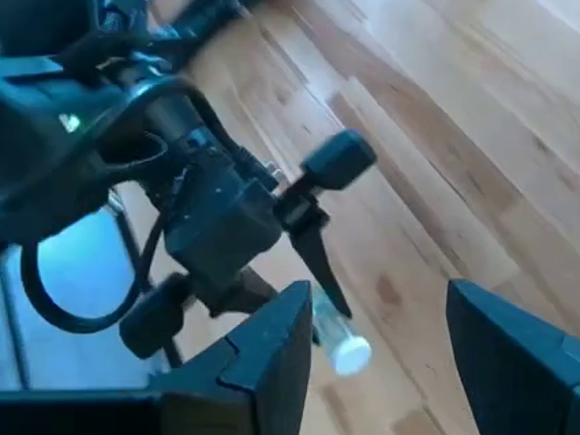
(1) Say which is nearer to the lens: the surface at (x=366, y=78) or the surface at (x=486, y=431).
Solution: the surface at (x=486, y=431)
(2) Depth estimate for the surface at (x=272, y=149), please.
Solution: 53.3 cm
(3) Range to the surface at (x=444, y=184)?
Solution: 41.0 cm
